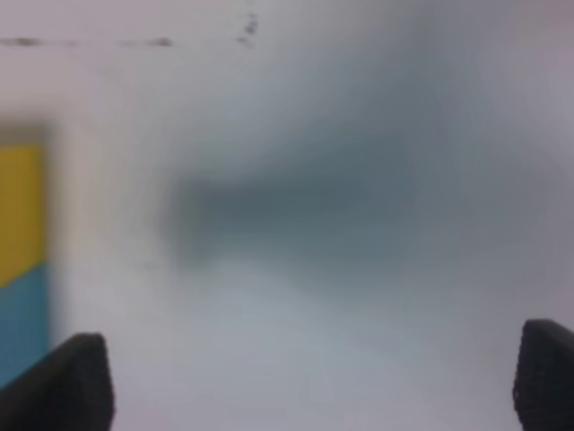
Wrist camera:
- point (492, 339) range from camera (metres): 0.198
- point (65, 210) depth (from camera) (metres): 0.189
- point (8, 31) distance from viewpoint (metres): 0.182
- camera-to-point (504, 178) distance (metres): 0.190
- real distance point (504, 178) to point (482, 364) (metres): 0.067
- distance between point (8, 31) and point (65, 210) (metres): 0.061
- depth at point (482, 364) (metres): 0.199
